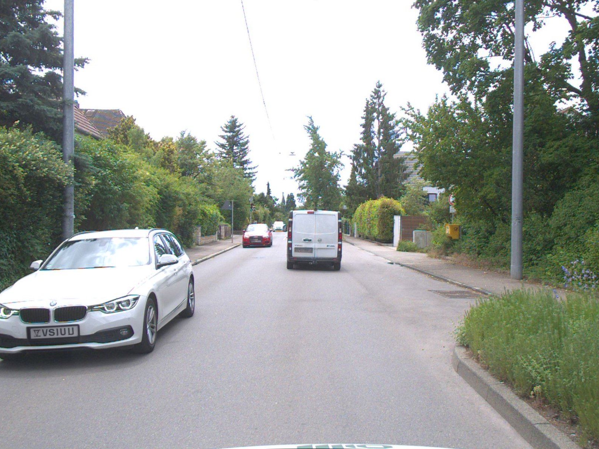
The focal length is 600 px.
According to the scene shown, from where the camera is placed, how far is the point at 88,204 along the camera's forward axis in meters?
16.6

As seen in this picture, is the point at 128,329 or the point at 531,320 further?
the point at 128,329

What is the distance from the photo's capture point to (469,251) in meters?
21.9

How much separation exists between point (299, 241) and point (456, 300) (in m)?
7.89

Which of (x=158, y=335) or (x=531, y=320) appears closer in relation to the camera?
(x=531, y=320)

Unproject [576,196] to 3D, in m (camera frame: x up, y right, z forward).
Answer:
(0.70, 7.38, 15.92)

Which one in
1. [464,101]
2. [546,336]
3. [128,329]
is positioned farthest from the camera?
[464,101]

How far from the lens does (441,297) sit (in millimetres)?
12922

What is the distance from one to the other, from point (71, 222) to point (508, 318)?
11946mm

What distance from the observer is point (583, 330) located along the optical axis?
4.85 metres

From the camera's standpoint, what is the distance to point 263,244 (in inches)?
1514

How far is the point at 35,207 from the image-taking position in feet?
45.2

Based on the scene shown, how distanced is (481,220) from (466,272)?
702 cm

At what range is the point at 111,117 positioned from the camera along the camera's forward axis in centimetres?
5625

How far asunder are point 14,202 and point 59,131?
366cm

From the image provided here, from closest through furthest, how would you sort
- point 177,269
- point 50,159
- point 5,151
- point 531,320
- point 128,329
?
point 531,320, point 128,329, point 177,269, point 5,151, point 50,159

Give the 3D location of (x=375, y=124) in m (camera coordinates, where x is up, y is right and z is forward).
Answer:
(10.39, 8.21, 65.38)

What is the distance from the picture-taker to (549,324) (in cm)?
525

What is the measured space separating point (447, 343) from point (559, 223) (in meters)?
9.53

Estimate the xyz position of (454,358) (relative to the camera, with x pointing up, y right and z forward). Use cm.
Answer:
(-144, 174, 677)

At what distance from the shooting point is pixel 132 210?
72.9 ft

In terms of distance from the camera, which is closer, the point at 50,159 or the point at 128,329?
the point at 128,329

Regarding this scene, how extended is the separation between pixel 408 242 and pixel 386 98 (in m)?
32.3
